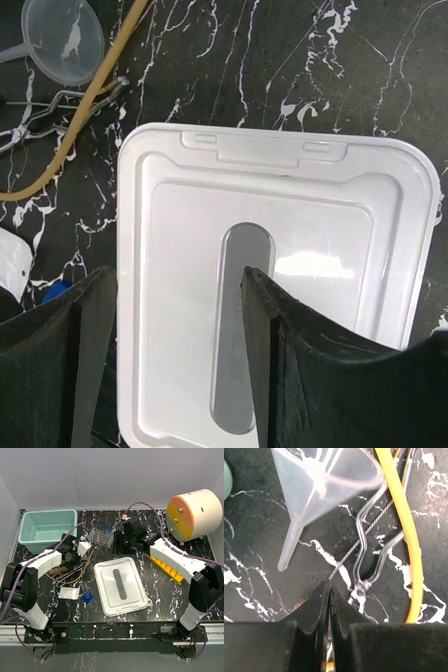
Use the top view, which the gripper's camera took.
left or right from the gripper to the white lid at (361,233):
Right
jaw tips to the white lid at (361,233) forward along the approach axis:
2.9 in
